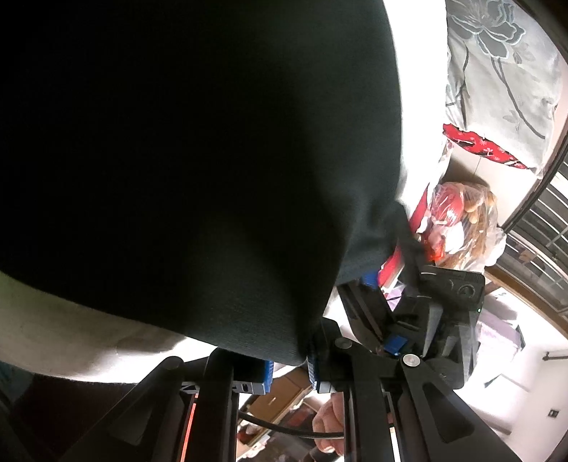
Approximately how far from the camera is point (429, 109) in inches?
8.22

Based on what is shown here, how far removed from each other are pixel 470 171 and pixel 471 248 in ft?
1.16

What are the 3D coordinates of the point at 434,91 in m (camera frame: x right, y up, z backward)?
(0.203, 0.195, -0.208)

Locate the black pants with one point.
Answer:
(184,159)

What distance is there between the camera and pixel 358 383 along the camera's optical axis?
5.4cm

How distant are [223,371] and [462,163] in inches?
43.32

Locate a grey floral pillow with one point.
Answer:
(502, 69)

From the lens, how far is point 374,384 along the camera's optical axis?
0.173 feet

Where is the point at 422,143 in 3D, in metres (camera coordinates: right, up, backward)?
(0.166, 0.109, -0.217)

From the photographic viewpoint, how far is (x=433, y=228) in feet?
2.73

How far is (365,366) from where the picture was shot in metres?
0.06

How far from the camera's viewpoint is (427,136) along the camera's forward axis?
244 mm

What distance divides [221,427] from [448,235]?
3.386 feet

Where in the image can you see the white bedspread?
(69, 332)

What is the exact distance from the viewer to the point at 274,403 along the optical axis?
6.505ft

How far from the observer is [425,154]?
258mm
